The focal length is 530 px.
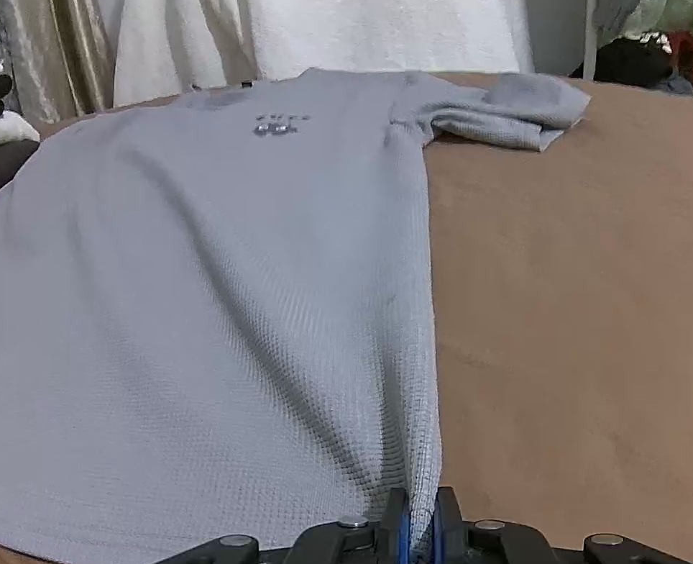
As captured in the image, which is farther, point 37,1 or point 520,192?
point 37,1

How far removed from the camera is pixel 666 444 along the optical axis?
17.2cm

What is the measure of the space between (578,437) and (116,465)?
181 millimetres

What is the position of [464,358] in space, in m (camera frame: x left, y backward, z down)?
(-0.052, -0.227, 0.033)

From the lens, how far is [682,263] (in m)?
0.272

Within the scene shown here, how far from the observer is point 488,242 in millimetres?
307

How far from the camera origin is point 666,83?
864 millimetres

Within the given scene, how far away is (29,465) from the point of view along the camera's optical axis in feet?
0.620

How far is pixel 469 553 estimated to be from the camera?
0.287 feet

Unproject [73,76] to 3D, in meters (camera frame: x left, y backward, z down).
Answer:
(0.763, -1.260, -0.593)

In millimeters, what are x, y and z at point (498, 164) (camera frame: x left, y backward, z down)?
(-118, -407, -97)

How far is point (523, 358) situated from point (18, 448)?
232 mm

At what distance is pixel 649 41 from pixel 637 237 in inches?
33.52

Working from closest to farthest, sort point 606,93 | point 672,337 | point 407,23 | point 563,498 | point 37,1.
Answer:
point 563,498 → point 672,337 → point 606,93 → point 407,23 → point 37,1

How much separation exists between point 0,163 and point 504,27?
2.633ft

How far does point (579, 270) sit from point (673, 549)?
0.171 meters

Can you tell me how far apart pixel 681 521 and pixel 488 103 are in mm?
435

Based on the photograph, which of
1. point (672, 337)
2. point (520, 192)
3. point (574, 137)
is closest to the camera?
point (672, 337)

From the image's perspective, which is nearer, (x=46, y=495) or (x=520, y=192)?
(x=46, y=495)

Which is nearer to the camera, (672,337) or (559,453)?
(559,453)

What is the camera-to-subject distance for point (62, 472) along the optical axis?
0.608ft

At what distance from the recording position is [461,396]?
0.684ft

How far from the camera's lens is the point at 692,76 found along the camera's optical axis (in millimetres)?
868
